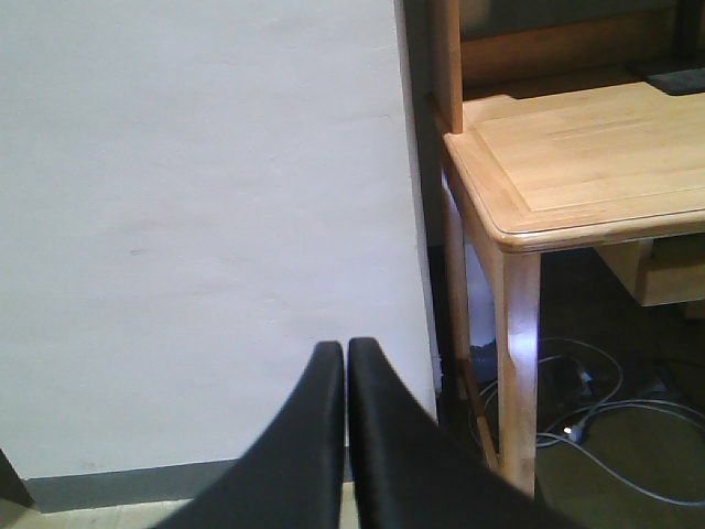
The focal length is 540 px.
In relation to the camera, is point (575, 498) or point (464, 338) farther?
point (464, 338)

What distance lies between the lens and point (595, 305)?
1528 millimetres

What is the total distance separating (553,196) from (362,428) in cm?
55.1

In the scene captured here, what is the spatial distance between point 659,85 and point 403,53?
0.394m

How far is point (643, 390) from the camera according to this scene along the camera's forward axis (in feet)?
4.171

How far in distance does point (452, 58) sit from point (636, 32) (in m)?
0.408

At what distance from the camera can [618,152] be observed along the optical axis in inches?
25.45

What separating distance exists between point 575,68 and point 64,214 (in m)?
0.881

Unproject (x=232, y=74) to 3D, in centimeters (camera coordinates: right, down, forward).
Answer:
(-14.4, -22.6, 74.3)

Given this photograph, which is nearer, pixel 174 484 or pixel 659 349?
pixel 174 484

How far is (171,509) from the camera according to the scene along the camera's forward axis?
1.199 m

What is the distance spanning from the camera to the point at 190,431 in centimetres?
110.6

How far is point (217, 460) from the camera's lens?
1.146 m

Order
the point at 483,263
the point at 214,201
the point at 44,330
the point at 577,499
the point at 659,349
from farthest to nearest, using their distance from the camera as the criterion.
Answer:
1. the point at 659,349
2. the point at 577,499
3. the point at 44,330
4. the point at 214,201
5. the point at 483,263

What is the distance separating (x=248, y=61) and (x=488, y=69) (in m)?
0.448

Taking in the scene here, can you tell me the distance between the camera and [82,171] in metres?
0.819

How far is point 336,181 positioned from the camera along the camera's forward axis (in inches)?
32.41

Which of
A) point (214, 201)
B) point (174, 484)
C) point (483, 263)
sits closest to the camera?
point (483, 263)

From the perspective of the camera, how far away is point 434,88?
2.897 feet

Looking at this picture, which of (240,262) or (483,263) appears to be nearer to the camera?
(483,263)

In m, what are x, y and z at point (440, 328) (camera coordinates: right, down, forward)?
(0.236, 0.205, 1.280)

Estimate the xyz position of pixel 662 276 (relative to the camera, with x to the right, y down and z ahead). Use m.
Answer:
(0.332, 0.035, 0.566)

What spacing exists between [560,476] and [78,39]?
1.157 metres
